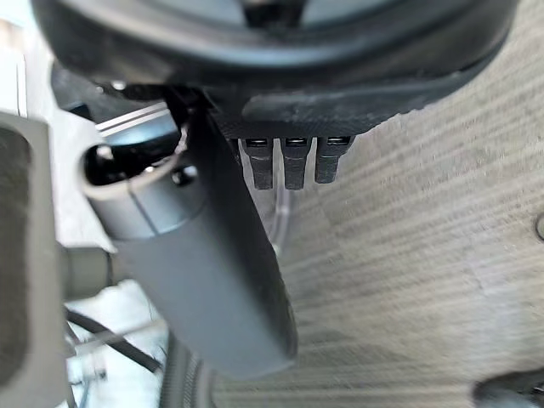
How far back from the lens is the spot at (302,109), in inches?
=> 2.4 in
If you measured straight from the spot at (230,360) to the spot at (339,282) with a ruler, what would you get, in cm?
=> 66.5 cm
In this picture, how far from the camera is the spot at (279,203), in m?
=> 0.782 m
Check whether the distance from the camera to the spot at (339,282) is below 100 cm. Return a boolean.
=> true
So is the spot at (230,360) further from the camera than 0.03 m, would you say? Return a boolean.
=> true
